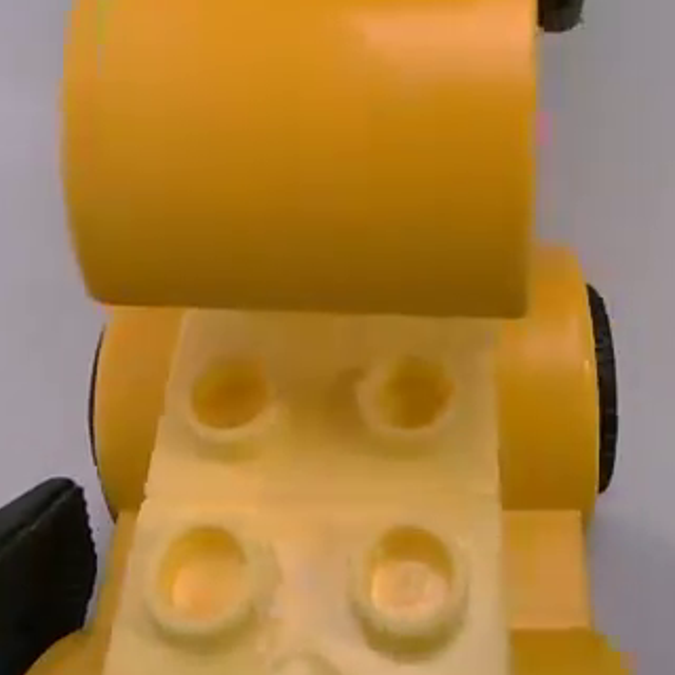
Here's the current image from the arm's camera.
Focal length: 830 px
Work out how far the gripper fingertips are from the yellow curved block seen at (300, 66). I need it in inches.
around 2.4 inches
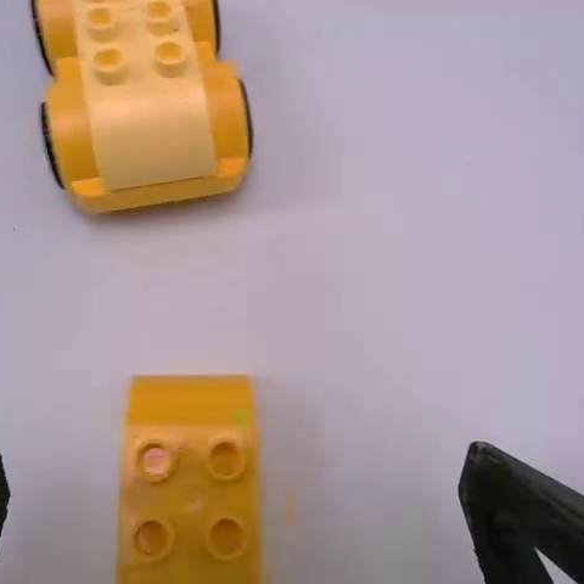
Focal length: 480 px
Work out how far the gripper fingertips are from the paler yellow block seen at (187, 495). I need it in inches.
around 0.6 inches
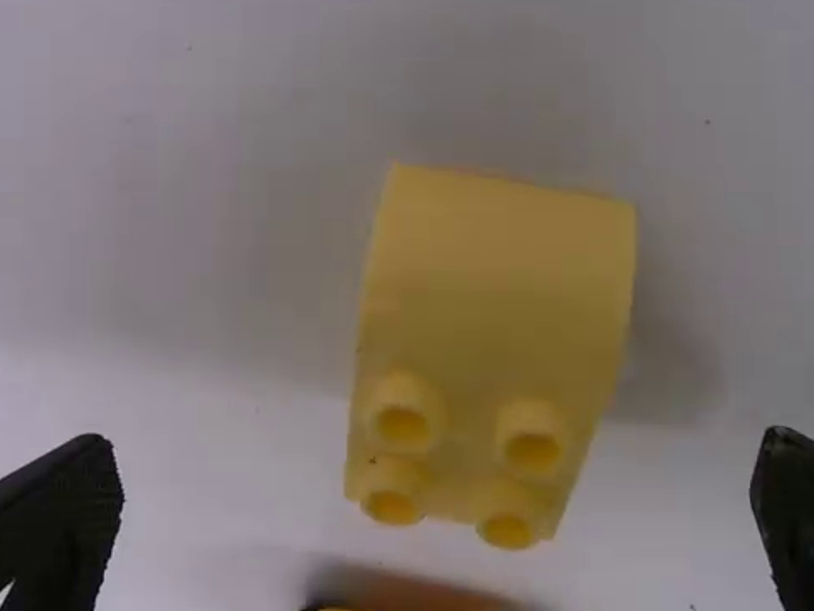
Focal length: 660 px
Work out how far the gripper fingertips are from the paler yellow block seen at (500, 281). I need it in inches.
around 1.3 inches
